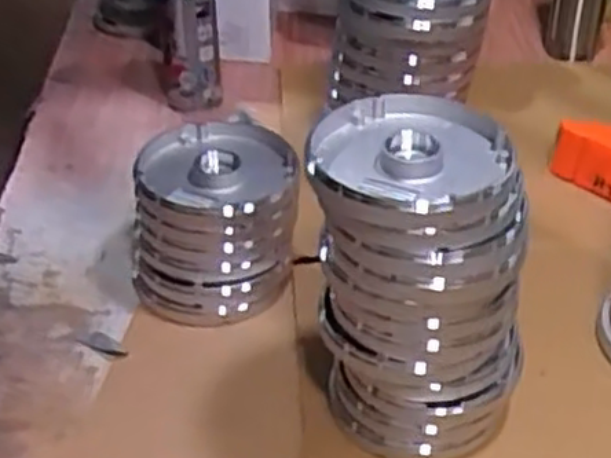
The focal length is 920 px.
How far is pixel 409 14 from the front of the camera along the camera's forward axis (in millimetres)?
758

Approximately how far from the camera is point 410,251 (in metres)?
0.558

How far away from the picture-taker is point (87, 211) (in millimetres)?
925

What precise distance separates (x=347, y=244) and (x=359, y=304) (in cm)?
4.6

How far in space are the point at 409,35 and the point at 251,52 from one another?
1.259 ft

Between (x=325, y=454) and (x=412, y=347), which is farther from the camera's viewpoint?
(x=325, y=454)

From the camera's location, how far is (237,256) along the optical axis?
0.780 meters

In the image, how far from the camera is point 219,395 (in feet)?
2.398

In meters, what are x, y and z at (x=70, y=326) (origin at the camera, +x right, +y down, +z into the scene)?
(-0.194, 0.082, 0.790)

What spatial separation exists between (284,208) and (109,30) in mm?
511

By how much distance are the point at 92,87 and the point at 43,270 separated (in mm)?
312

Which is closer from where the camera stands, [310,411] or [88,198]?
[310,411]

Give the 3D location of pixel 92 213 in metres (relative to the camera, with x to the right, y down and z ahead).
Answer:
(-0.204, -0.014, 0.922)

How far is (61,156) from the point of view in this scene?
98.4 cm

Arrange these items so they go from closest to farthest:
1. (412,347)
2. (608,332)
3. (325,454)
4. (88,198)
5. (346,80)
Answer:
(412,347) → (325,454) → (608,332) → (346,80) → (88,198)

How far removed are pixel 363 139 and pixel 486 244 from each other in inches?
5.01

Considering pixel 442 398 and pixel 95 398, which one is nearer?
pixel 442 398

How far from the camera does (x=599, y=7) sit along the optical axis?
46.23 inches

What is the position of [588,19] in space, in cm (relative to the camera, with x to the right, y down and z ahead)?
(36.8, -27.4, 117.2)

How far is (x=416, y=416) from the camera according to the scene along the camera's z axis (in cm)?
64.4

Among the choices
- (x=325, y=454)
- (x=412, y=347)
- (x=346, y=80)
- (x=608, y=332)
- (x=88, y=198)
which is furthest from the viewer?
(x=88, y=198)

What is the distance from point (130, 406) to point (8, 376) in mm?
103

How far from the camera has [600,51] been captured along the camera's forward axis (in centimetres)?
118.4
